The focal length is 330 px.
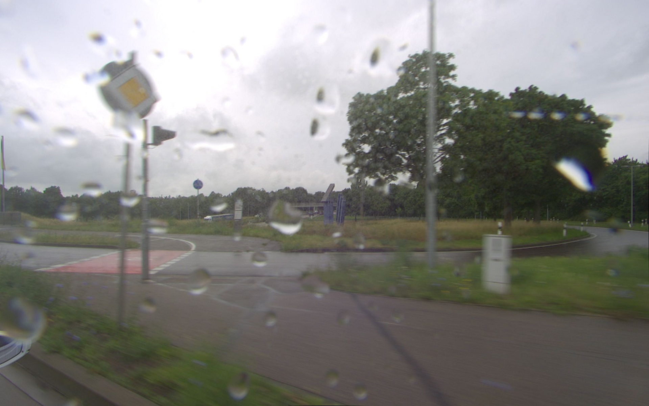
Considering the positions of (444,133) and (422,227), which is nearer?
(444,133)

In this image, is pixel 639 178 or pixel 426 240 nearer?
pixel 426 240

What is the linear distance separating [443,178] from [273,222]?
11896 millimetres

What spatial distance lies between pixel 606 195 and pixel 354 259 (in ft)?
298

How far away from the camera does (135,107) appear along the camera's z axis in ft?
11.7

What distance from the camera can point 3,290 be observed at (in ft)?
18.9

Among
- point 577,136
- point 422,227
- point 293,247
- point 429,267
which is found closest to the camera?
point 429,267

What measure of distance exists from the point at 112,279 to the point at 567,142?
28.9m

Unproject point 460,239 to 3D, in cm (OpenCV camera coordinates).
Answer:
(814, 174, 1994)

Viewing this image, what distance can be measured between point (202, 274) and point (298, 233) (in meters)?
12.0

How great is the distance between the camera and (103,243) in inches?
614

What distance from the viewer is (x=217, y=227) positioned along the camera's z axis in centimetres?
2083

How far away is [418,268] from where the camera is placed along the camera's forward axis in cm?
722

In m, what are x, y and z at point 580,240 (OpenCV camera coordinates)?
(18.98, 2.22, 24.68)

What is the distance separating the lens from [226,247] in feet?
50.0

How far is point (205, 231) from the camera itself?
67.4ft

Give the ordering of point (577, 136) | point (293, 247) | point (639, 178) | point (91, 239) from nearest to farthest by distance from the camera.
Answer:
point (293, 247)
point (91, 239)
point (577, 136)
point (639, 178)

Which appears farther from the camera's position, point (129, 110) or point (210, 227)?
point (210, 227)

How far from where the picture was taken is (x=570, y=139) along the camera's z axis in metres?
22.3

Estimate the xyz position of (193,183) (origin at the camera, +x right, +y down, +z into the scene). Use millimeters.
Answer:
(-8104, -1529, 20490)

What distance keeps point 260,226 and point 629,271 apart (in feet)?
65.3

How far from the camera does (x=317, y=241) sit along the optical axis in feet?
54.9

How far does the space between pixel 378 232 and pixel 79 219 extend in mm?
24635
